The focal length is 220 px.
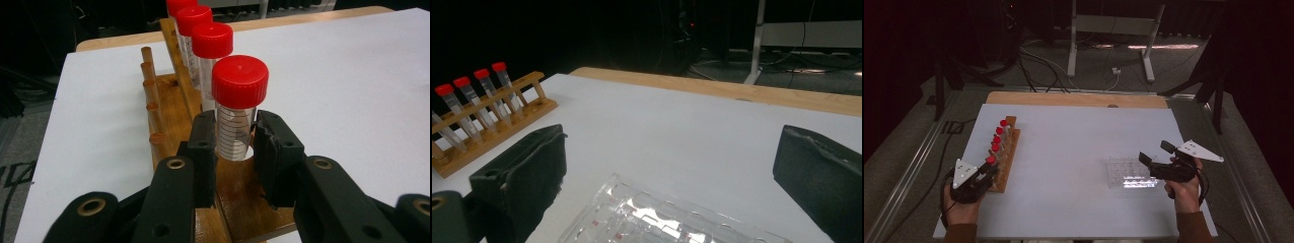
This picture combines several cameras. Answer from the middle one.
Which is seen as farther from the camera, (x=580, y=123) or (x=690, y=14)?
(x=690, y=14)

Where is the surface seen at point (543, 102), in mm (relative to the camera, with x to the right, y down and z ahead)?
(-240, -42, 508)

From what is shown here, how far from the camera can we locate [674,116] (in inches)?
15.89

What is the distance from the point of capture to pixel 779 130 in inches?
12.94

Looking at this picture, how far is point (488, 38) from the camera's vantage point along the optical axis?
1.09 meters

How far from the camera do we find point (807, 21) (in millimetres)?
1372

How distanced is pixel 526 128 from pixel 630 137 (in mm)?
236

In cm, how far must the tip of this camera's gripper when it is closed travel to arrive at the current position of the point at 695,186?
18.7

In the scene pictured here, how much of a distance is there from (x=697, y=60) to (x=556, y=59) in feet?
4.21

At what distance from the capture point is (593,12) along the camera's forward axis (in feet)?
5.20

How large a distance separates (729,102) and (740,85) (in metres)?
0.10

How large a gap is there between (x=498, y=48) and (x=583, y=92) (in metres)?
0.91

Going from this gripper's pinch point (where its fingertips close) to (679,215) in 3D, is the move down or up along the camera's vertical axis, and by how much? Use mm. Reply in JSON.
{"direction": "down", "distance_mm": 70}

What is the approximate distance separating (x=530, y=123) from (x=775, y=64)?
1.88 meters

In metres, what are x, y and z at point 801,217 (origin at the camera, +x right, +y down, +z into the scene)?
(0.158, 0.099, 0.223)

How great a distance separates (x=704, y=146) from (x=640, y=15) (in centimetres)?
141.7

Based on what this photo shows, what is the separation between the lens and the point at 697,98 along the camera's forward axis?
43.6 cm

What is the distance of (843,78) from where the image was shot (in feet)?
4.74

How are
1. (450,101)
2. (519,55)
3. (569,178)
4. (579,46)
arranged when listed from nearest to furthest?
(569,178) < (450,101) < (519,55) < (579,46)

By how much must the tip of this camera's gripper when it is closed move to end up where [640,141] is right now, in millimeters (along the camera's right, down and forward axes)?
(-19, 27, 251)

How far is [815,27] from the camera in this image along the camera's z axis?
1361 millimetres

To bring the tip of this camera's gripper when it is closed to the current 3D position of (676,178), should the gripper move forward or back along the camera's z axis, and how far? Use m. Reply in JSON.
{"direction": "forward", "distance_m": 0.180}

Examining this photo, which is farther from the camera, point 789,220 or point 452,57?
point 452,57

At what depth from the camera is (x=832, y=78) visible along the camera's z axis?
4.804 feet

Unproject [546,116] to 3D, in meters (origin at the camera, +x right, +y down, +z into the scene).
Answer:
(-0.219, -0.009, 0.483)

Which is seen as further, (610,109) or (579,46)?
(579,46)

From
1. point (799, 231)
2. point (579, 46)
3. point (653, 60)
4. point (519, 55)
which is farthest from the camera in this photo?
point (653, 60)
